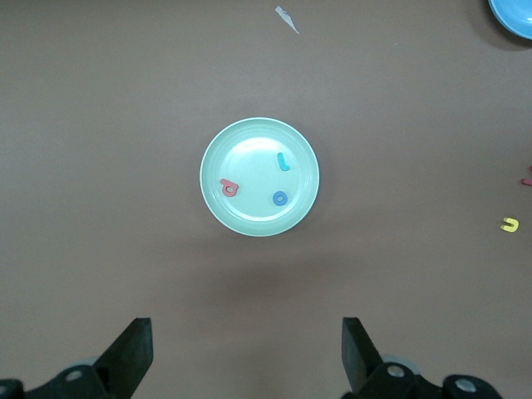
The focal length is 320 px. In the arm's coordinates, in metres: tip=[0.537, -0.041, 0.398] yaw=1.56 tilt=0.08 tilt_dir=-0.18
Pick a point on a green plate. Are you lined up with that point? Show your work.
Green plate: at (250, 153)
Going straight down, the gripper lands at: (265, 200)
Gap right in the picture ≈ -0.025 m
Gap up in the picture ≈ 0.082 m
Picture right, in the arm's axes = (cos(yaw), sin(yaw)) = (cos(1.56), sin(1.56)) = (0.011, 1.000)
Picture up, in the arm's axes = (-sin(yaw), cos(yaw)) = (-1.000, 0.011)
Move = gap right × picture right + gap up × picture up = -0.025 × (0.011, 1.000) + 0.082 × (-1.000, 0.011) = (-0.082, -0.024) m
Goal = tip + move = (0.537, -0.041) + (-0.082, -0.024) = (0.455, -0.065) m
Distance to move = √((-0.082)² + (-0.024)²) = 0.085 m
Lined up (within 0.02 m)? 0.085 ≥ 0.02, so no
